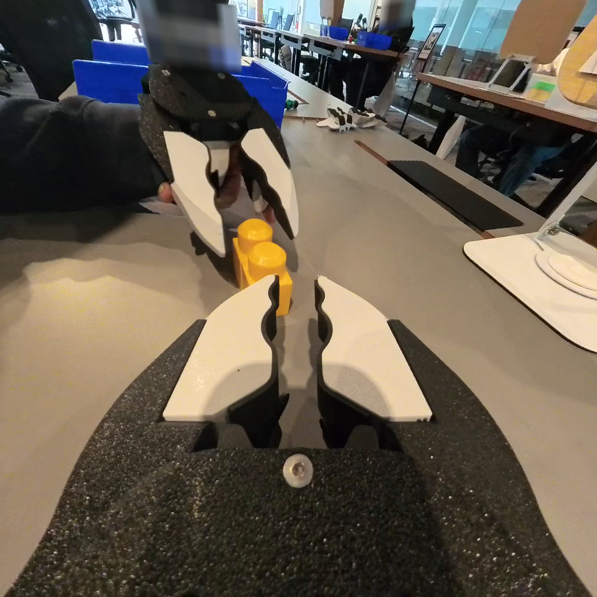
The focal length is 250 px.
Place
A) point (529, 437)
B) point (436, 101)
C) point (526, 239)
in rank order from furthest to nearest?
1. point (436, 101)
2. point (526, 239)
3. point (529, 437)

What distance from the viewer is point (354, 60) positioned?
2.75 meters

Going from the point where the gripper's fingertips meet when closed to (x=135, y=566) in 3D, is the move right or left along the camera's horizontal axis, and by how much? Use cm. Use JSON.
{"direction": "left", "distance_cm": 2.4}

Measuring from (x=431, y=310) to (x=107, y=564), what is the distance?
254mm

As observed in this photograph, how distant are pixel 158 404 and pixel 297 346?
0.435 feet

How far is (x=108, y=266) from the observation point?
0.730ft

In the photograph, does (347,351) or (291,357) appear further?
(291,357)

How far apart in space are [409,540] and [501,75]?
2.21 meters

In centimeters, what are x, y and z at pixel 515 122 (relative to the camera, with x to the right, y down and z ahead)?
(113.9, -92.5, 131.7)

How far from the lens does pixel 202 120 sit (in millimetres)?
181

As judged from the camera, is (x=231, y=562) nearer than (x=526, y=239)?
Yes

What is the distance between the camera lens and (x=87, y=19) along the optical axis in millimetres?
961

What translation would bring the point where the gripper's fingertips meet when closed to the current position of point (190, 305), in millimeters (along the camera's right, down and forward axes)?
(-88, 16, 63)

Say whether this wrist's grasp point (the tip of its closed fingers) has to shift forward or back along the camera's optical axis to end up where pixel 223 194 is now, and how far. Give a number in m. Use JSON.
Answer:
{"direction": "forward", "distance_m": 0.096}

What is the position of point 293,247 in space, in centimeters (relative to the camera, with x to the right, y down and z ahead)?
(-0.6, -5.6, 27.6)

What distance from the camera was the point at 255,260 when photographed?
16.9 centimetres

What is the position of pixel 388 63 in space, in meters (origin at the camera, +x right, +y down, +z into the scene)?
(0.986, -2.569, 2.735)

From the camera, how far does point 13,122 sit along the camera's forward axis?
0.21m

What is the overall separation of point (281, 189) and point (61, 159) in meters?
0.21

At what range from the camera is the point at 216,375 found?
7.2 centimetres

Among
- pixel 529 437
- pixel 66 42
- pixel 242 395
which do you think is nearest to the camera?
pixel 242 395

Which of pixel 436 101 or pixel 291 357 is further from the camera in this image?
pixel 436 101

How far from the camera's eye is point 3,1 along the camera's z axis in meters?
0.69

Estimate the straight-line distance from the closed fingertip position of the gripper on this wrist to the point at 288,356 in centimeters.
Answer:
6.9

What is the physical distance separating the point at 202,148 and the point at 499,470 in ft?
0.72

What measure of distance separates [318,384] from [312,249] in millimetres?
221

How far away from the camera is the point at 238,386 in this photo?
6.9cm
